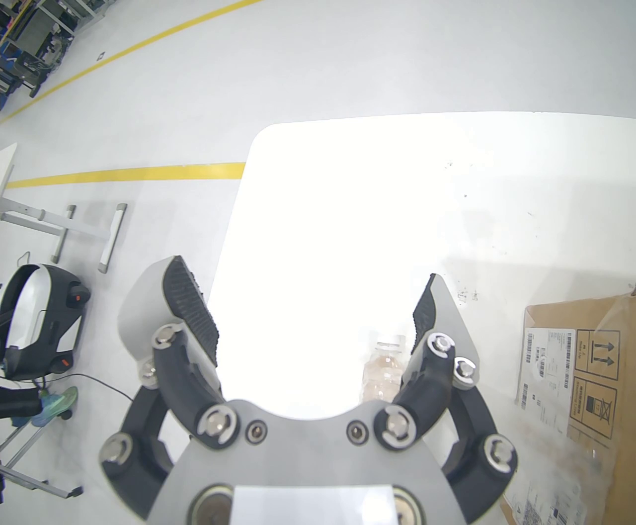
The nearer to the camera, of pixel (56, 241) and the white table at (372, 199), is the white table at (372, 199).
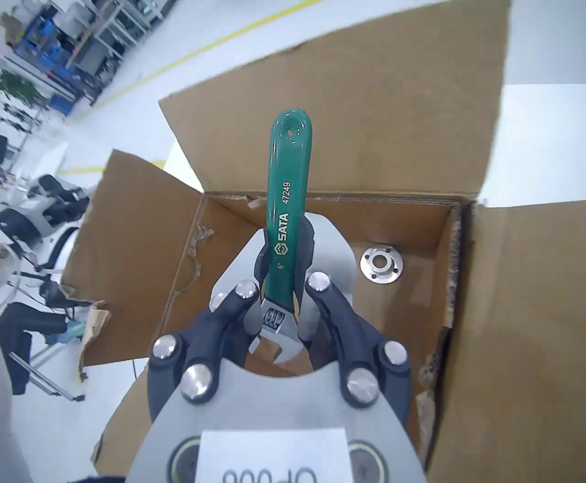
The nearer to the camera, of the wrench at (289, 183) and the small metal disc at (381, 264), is the wrench.
